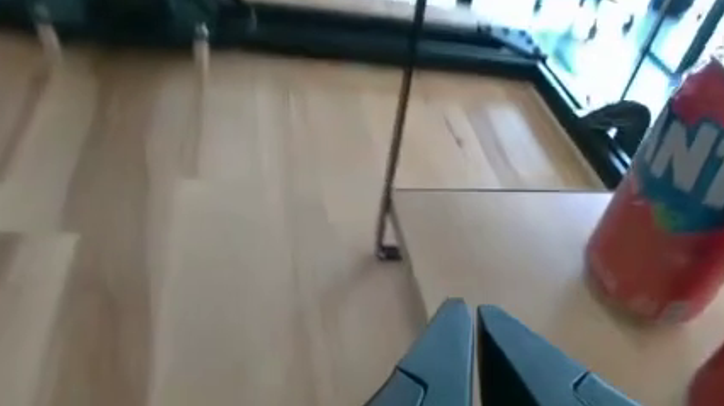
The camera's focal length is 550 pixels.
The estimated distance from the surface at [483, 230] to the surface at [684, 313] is 108 millimeters.
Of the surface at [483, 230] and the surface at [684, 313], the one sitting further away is the surface at [483, 230].
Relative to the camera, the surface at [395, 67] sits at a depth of 527 millimeters.
